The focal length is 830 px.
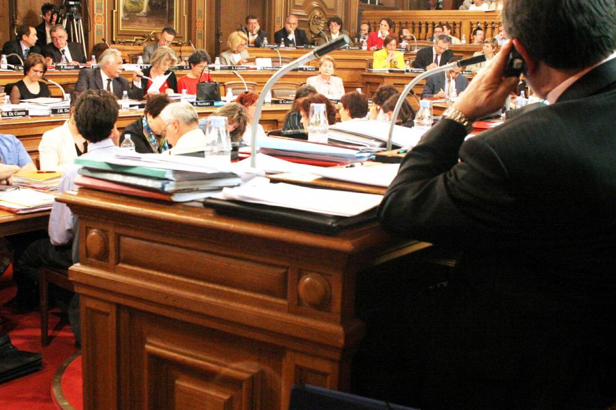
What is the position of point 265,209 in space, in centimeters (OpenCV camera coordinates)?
(-8, 1, 166)

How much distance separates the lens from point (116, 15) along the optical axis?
11.0 metres

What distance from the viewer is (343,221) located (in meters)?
1.58

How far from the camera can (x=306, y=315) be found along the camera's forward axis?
5.44ft

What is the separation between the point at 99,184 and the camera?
1911 millimetres

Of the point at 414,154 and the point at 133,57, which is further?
the point at 133,57

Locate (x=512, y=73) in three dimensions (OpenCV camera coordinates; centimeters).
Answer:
(37, -24, 152)

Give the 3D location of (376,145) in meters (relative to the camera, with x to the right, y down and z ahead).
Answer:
(0.21, -0.18, 2.53)

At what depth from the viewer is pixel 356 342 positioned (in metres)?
1.65

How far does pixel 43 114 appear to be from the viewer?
5.60 m

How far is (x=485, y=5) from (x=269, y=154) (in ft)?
40.8

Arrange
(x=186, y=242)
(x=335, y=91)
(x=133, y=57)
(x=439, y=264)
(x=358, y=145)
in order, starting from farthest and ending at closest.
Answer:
1. (x=133, y=57)
2. (x=335, y=91)
3. (x=358, y=145)
4. (x=439, y=264)
5. (x=186, y=242)

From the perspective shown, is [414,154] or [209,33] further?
[209,33]

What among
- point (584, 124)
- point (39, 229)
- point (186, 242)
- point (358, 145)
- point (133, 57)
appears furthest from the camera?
point (133, 57)

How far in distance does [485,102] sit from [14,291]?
3.53 m

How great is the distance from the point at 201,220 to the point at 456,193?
0.55 metres

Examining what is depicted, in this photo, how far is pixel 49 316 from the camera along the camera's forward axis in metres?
4.04

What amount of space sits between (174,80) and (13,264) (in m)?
4.06

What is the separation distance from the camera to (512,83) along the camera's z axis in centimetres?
154

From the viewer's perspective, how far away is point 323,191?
1802 mm

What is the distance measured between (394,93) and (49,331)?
9.28ft

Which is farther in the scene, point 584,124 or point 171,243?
point 171,243

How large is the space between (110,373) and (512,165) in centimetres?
111
